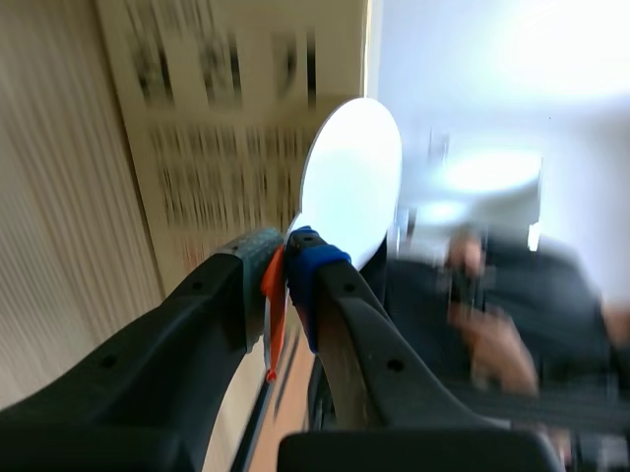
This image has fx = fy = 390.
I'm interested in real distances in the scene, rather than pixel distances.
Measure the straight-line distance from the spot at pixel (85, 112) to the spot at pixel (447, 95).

2.36 m.

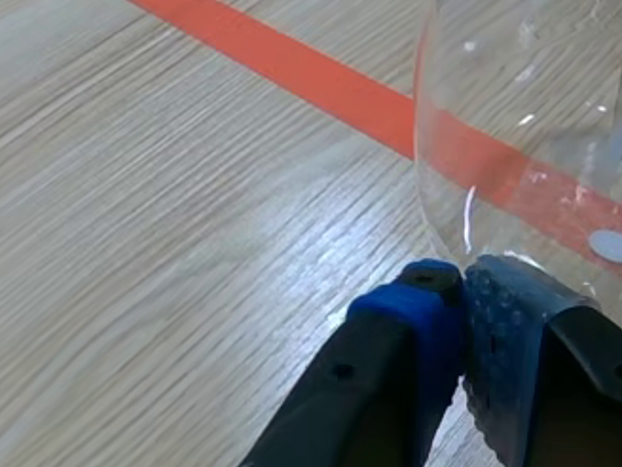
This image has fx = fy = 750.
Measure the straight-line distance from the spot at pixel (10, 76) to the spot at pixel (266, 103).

0.10 m.

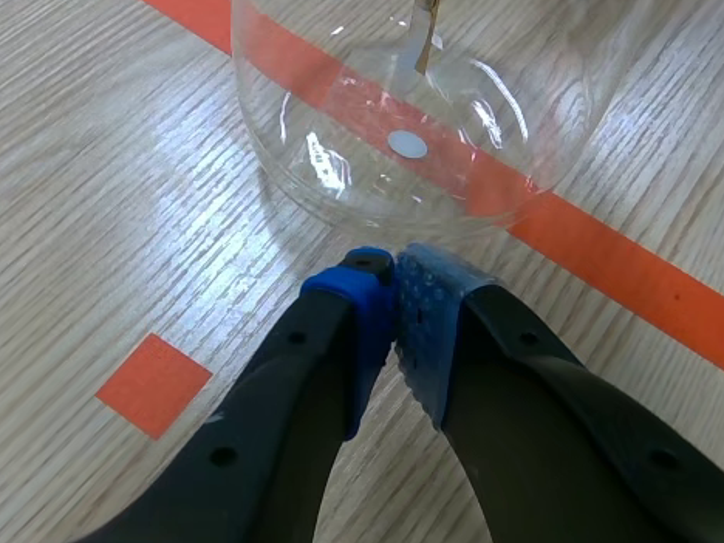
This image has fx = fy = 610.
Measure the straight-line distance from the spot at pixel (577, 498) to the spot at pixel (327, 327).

0.04 m.

